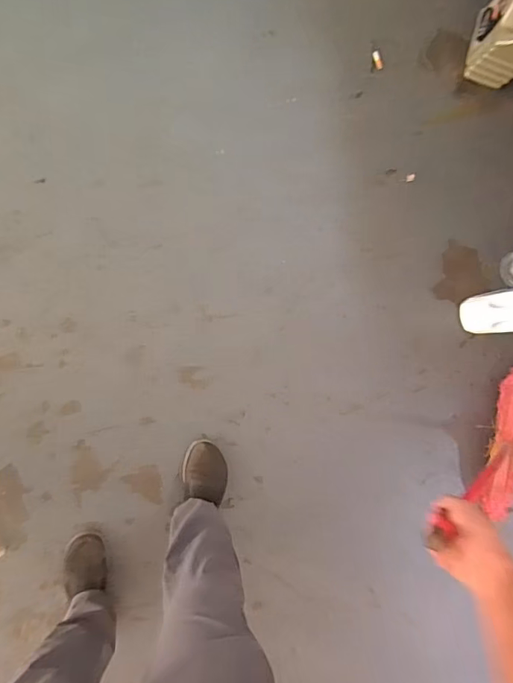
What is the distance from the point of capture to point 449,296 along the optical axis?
4.291ft

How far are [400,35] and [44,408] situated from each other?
1370 mm

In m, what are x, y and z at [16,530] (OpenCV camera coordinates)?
(-0.583, 0.459, 1.148)

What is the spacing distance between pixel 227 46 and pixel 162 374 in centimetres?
82.8

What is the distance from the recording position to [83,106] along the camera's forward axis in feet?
3.63

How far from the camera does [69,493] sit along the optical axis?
1.16 meters

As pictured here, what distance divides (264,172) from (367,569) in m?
1.09

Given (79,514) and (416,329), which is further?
(416,329)

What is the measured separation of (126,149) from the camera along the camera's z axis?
45.23 inches

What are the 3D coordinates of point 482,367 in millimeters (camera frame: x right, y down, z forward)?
(632, 72, 1314)

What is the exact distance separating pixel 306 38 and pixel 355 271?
1.993ft

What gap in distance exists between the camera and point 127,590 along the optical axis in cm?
113.4

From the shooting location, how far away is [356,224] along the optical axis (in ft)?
4.16

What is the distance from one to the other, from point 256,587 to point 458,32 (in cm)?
160.7

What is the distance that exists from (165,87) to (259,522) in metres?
1.12

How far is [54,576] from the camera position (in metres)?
1.12

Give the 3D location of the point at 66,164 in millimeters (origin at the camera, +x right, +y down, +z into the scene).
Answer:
(-458, -428, 1130)

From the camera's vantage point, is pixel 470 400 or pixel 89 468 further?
pixel 470 400

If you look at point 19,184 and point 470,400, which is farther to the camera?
point 470,400

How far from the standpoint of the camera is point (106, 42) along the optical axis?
1.08 meters

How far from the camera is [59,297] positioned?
45.47 inches
